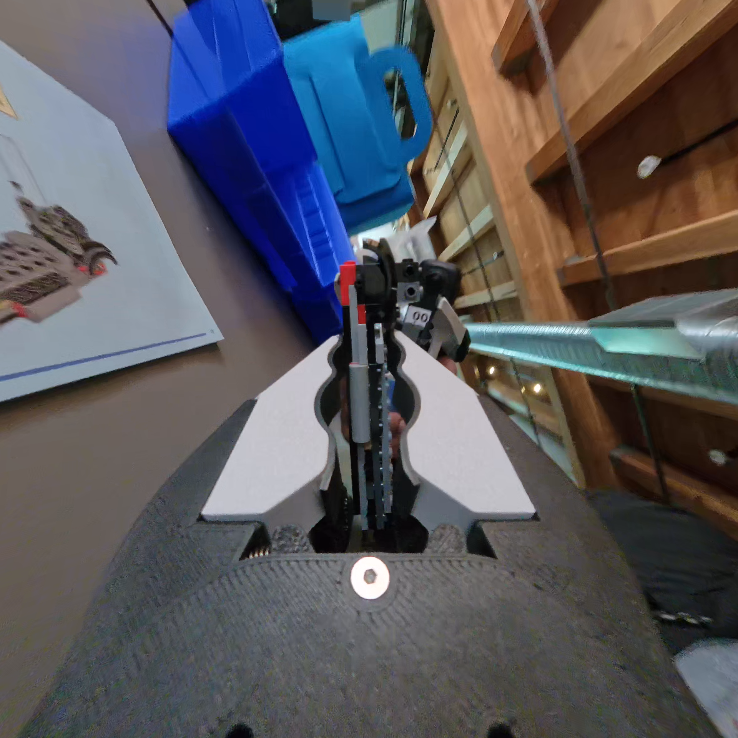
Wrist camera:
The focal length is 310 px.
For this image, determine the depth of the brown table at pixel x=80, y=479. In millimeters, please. 89 millimeters.
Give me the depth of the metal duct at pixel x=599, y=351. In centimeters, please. 244.2 centimeters.
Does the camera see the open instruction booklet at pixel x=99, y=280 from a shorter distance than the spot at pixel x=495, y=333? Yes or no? Yes.
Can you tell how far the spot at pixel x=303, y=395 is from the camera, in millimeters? 95 millimeters.
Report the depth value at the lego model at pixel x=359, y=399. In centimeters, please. 12.2 centimeters.
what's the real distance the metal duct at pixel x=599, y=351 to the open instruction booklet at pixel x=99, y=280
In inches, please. 118.7 inches.
